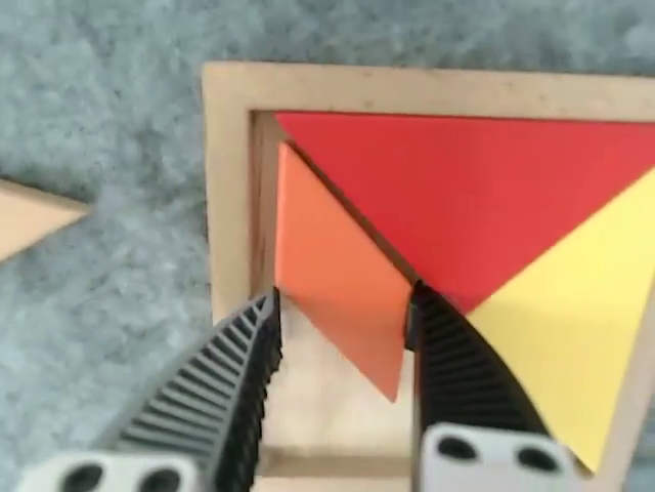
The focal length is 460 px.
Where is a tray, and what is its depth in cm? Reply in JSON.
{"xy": [227, 185], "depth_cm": 10.8}
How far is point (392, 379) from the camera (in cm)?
13.2
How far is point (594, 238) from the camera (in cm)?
11.7
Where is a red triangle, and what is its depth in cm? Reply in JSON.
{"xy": [461, 196], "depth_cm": 11.2}
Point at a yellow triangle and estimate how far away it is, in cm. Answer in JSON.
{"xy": [558, 350], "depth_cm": 12.7}
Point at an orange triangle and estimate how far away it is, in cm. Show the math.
Location: (333, 278)
Edges: (299, 306), (372, 242)
Span in pixels = sqrt((372 - 299)**2 + (306 - 242)**2) = 97 px
Real span ~ 2.6 cm
Distance from the camera = focal length * real span / span in pixels = 460 * 2.6 / 97 = 12.3 cm
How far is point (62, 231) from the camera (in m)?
0.119
